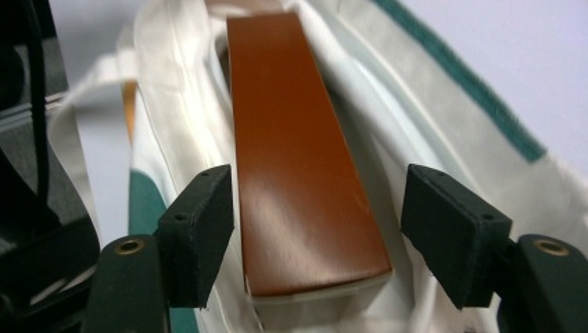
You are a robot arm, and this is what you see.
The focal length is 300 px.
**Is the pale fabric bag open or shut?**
The bag is open, with something visible inside it.

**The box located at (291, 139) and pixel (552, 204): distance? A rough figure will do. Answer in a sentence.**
That's roughly 11 centimeters.

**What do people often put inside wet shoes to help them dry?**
Crumpled newspaper

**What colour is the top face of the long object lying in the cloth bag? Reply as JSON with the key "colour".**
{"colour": "brown"}

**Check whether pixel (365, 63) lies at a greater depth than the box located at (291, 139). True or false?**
true

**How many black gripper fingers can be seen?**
There are two black gripper fingers in view.

